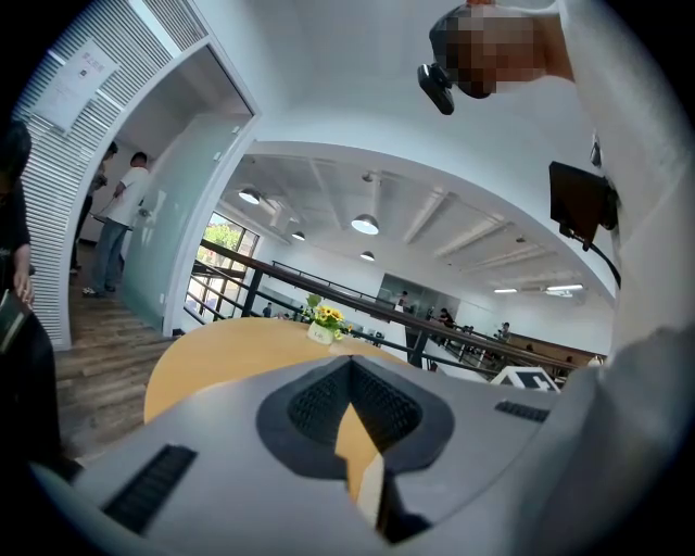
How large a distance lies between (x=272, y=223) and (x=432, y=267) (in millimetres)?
5144

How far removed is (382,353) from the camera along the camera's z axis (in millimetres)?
761

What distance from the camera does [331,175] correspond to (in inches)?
131.12

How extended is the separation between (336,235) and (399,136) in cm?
483.9

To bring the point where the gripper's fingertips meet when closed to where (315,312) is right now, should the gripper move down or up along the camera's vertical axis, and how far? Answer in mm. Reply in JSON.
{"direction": "down", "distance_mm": 87}

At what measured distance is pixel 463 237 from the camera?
394.7 centimetres

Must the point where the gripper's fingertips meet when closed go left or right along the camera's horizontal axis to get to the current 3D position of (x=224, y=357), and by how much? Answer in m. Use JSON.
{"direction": "left", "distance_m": 0.299}

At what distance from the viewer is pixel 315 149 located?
3.725 feet

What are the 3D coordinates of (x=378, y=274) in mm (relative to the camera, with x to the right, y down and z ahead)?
(1061, -121, 5494)

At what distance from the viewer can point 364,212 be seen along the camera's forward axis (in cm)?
457.0

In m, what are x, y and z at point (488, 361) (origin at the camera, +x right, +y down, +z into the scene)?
(3.582, 2.125, 3.133)

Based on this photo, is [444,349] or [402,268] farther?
[402,268]

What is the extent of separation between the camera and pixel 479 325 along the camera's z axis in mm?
4859

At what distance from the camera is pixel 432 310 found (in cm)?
521.7

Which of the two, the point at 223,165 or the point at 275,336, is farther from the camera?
the point at 223,165

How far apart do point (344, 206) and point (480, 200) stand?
4.052 metres

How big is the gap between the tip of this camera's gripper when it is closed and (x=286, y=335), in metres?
0.573

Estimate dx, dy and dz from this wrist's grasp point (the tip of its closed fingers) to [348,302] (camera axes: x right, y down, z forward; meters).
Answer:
(-0.003, 0.097, 0.877)

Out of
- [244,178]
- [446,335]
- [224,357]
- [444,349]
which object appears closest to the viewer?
[224,357]

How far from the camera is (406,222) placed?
4459 millimetres

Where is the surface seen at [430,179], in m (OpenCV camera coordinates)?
(0.628, -0.741, 1.050)

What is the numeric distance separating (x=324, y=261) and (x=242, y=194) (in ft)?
11.233

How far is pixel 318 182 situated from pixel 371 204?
1.448 metres

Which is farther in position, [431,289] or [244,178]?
[431,289]

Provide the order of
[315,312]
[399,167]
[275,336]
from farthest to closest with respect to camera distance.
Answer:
[399,167]
[315,312]
[275,336]

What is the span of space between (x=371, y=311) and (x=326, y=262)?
4935mm

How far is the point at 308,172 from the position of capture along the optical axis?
3.289 metres
